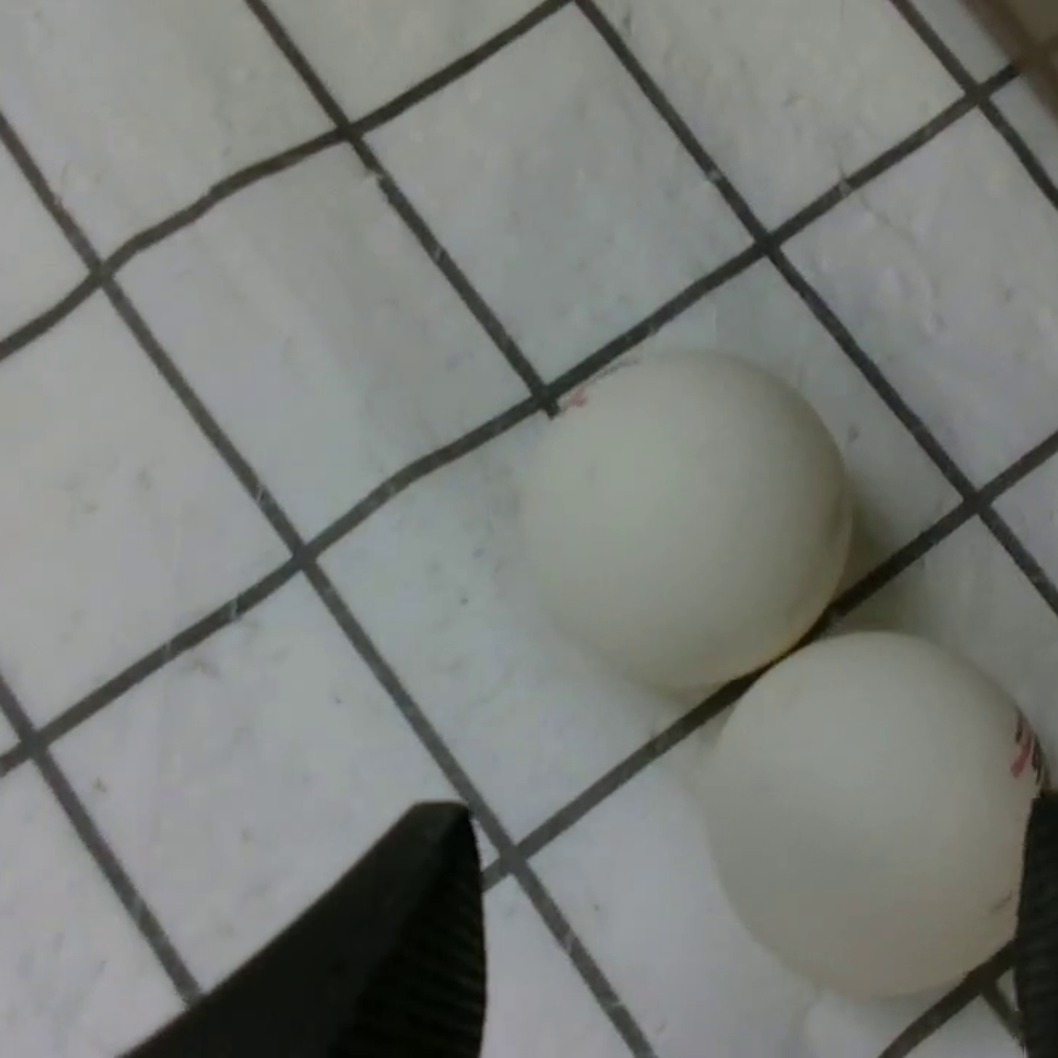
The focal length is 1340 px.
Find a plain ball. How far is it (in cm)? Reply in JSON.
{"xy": [684, 513], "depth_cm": 14.7}
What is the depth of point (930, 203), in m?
0.197
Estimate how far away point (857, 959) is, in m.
0.150
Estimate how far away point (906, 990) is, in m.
0.154
